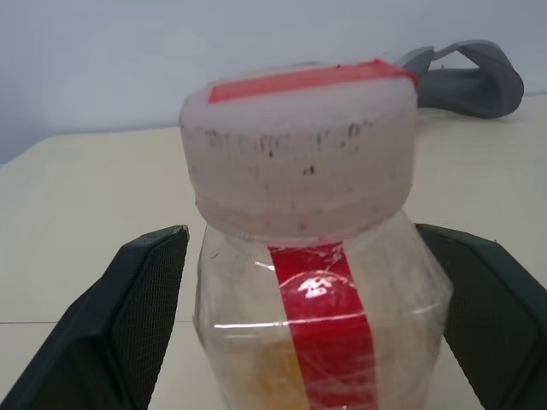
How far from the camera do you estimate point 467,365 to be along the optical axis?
0.240 ft

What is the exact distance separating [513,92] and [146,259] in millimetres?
431

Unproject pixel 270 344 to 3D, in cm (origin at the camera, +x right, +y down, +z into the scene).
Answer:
(0.0, 2.7, 6.7)

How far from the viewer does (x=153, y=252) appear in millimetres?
74

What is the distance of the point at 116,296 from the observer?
61 mm

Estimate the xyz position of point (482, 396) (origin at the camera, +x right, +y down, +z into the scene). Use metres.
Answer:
(0.044, 0.040, 0.070)

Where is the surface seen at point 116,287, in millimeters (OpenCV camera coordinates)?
(-29, 15, 63)

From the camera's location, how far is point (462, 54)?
0.344 meters

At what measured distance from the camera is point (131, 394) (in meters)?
0.063

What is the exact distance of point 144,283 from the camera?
2.68 inches

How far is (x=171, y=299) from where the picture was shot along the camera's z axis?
8.4 centimetres

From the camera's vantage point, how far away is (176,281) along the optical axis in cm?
8.9

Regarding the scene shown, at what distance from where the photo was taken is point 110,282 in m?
0.064

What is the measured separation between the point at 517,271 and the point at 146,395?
0.260 feet
